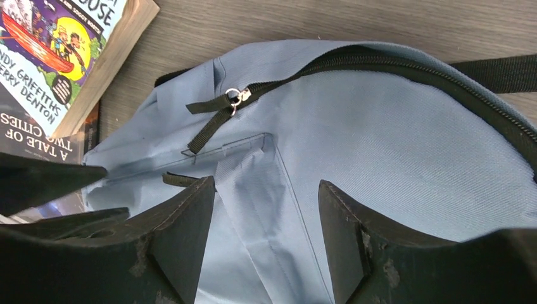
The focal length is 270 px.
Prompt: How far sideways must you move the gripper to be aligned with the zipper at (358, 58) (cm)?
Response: right: 6 centimeters

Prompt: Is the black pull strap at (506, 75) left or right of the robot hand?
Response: right

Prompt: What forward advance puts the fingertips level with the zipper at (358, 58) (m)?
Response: roughly 0.07 meters

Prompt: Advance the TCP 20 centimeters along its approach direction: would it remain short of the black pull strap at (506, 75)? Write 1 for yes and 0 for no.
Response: 0

